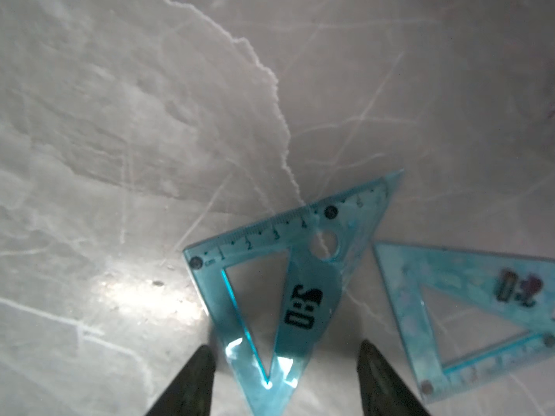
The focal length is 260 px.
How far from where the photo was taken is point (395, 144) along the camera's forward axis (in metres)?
0.086

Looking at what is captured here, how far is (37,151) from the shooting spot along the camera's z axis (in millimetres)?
84

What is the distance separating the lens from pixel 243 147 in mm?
85

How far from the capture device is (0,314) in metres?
0.093

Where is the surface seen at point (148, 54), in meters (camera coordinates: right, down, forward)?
(-0.039, -0.043, 0.080)

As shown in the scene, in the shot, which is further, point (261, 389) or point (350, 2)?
point (261, 389)

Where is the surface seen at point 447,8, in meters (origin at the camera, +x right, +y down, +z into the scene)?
(0.052, -0.057, 0.080)

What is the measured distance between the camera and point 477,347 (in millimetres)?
101

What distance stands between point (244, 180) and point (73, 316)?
0.077 metres

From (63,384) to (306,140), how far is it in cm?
12.3

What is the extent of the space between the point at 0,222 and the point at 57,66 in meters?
0.052

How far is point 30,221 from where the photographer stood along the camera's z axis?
0.287ft

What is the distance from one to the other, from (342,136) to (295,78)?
2.3 cm

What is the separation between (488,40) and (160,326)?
0.141 metres

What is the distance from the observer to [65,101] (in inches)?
3.20

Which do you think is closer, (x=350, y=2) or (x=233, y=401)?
(x=350, y=2)

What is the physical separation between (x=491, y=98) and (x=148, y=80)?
0.109 meters

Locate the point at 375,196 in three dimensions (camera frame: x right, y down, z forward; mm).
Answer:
(34, -3, 89)

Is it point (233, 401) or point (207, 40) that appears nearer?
point (207, 40)

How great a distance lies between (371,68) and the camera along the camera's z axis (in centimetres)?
8.2

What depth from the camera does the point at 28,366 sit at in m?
0.097
